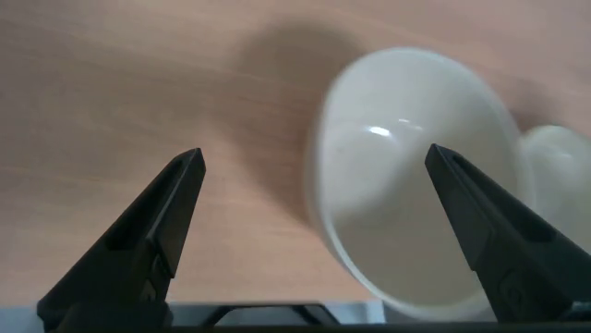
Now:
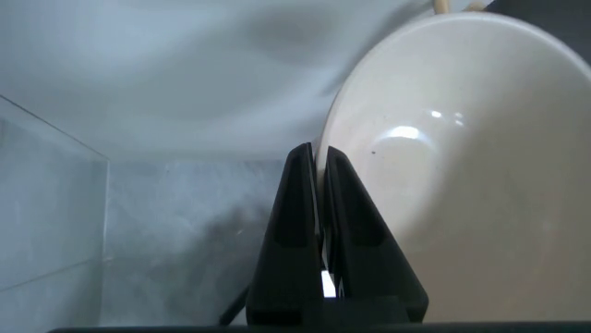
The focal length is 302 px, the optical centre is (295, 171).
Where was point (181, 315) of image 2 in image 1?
out of view
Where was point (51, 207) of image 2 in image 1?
hidden
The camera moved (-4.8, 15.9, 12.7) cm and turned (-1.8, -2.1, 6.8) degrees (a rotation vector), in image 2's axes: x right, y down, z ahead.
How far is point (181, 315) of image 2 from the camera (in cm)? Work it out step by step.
In image 1: out of view, so can't triangulate
Depth ≈ 75.0 cm
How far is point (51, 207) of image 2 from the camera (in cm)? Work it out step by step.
In image 1: hidden, so can't triangulate
Depth ≈ 48.9 cm
